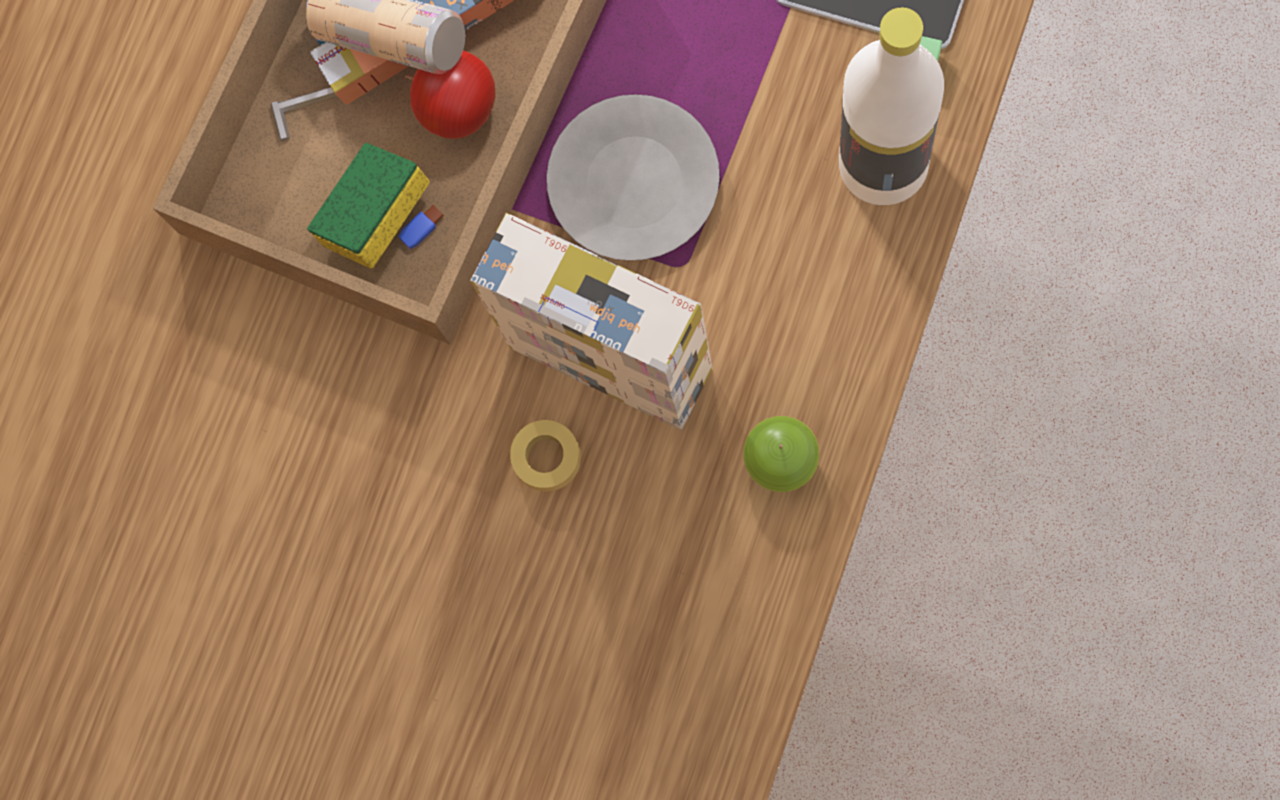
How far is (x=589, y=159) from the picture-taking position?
1.769m

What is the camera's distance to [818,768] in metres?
2.389

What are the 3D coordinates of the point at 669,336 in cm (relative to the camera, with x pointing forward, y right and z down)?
(151.3, 2.2, -4.7)

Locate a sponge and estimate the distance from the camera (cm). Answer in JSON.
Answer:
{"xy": [368, 205], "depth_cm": 172.7}

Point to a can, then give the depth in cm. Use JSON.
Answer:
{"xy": [391, 30], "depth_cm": 169.0}

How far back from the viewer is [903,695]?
7.870 feet

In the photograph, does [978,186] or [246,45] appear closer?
[246,45]

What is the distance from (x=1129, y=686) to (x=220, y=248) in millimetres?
1200

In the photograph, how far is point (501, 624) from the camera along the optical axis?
1699 mm

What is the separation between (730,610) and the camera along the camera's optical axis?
1.687 meters

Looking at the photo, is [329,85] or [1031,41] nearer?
[329,85]

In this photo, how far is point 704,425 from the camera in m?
1.720

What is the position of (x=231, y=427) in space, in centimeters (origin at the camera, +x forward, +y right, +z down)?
(175.0, -34.6, 2.3)

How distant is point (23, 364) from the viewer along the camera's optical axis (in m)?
1.775

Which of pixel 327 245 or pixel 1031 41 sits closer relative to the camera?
pixel 327 245

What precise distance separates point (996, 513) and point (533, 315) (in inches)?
40.94

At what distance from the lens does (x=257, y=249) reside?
1.701m

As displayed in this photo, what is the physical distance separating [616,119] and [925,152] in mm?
277

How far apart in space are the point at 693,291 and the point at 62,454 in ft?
1.816
